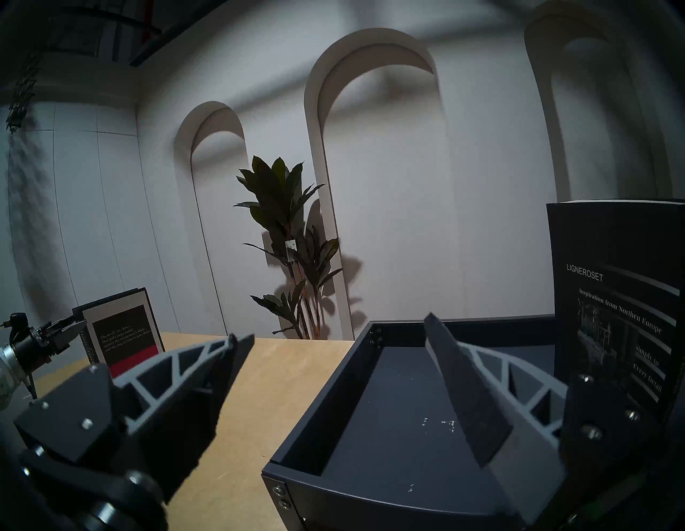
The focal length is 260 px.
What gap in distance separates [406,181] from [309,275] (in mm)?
841

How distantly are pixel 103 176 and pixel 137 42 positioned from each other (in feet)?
6.983

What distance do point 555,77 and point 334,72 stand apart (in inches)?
53.80

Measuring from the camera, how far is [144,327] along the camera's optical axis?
57.0 cm

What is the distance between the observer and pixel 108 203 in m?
1.839

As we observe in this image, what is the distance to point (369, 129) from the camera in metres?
1.605

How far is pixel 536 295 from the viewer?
4.197 ft

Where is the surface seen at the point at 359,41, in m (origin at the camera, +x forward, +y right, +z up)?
(1.420, 0.127, 1.384)

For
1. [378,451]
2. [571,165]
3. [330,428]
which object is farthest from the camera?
[571,165]

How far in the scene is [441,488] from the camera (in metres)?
0.221

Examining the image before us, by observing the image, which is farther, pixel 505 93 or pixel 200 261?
pixel 200 261

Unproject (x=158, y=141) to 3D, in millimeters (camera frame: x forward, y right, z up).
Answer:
(2021, -1570, 1083)

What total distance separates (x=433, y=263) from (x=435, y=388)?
1350 millimetres

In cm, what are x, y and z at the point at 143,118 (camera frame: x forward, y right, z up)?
(203.8, -178.2, 135.3)

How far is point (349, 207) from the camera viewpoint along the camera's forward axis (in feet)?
5.783

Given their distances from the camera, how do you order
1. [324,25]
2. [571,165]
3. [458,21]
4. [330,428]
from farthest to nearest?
[324,25], [571,165], [458,21], [330,428]

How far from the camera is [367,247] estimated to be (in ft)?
5.824

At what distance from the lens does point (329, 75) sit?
161.8 centimetres

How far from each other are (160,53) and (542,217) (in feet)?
10.402

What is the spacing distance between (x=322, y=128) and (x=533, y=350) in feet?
5.775

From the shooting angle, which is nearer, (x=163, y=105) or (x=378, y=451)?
(x=378, y=451)

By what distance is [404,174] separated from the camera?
158.5cm

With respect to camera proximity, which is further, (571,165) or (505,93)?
(571,165)
